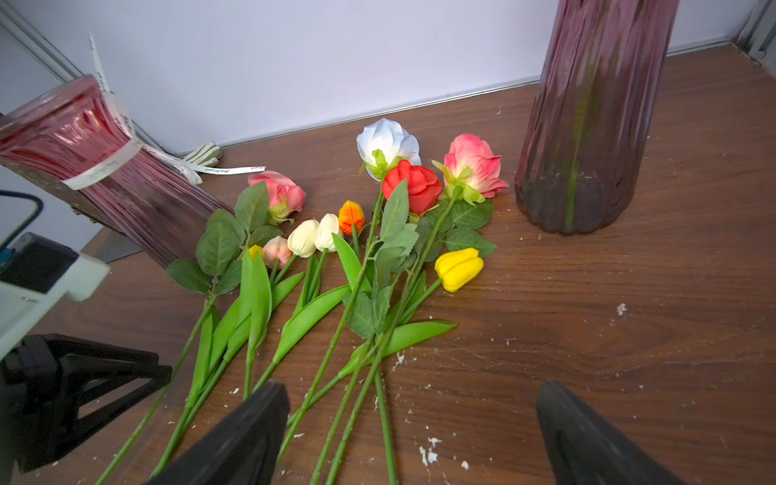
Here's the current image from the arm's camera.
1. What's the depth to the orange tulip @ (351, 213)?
About 34.2 cm
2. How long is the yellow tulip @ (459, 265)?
About 4.2 cm
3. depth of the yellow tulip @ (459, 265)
About 25.6 cm
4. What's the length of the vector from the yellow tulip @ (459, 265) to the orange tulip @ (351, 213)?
About 15.4 cm
